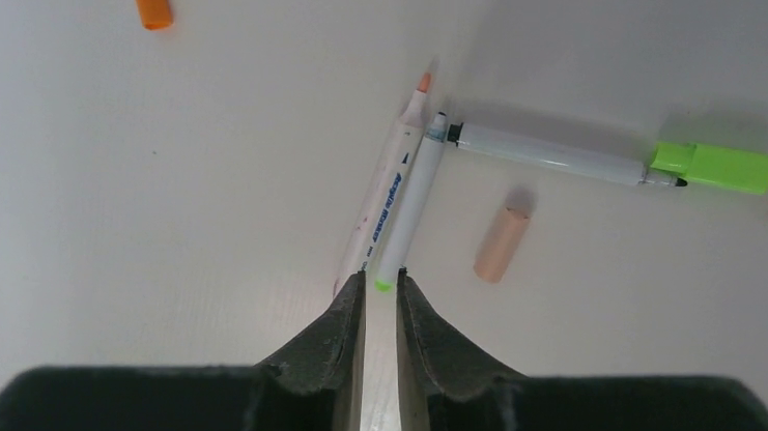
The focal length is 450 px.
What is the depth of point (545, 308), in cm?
18.9
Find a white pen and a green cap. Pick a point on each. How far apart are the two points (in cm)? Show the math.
White pen: at (429, 152), depth ≈ 18.3 cm
Green cap: at (729, 168), depth ≈ 14.8 cm
Difference in the image plane ≈ 9.8 cm
Depth difference = 18.3 - 14.8 = 3.5 cm
Straight-line distance = √(difference in the image plane² + depth difference²) = √(9.8² + 3.5²) = 10.4 cm
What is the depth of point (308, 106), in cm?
19.8
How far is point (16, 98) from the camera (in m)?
0.252
